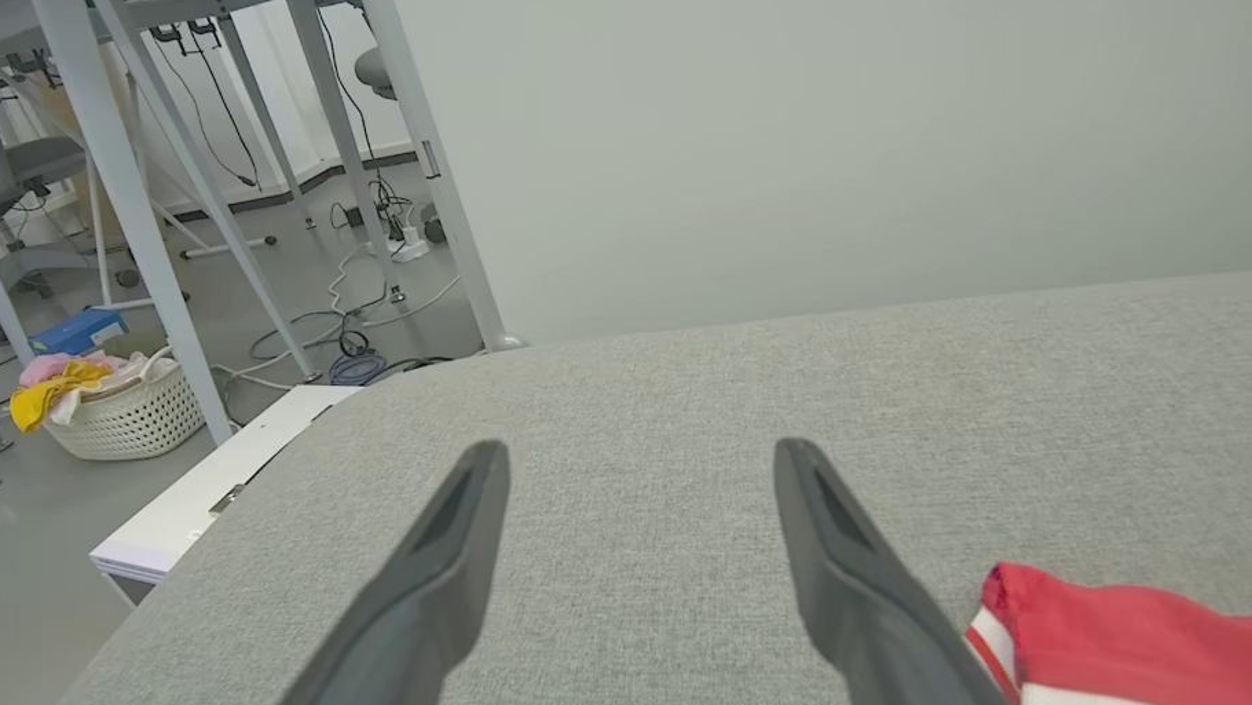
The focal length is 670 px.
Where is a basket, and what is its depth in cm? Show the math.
Location: (134, 423)
Edges: (113, 394), (136, 457)
Apparent size = √((136 - 113)² + (457 - 394)²) = 67 px
Physical size ≈ 11.9 cm
Depth = focal length × physical size / apparent size = 670 × 11.9 / 67 = 119.0 cm
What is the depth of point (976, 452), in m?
0.265
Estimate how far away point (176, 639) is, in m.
0.297
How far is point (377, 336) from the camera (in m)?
1.494
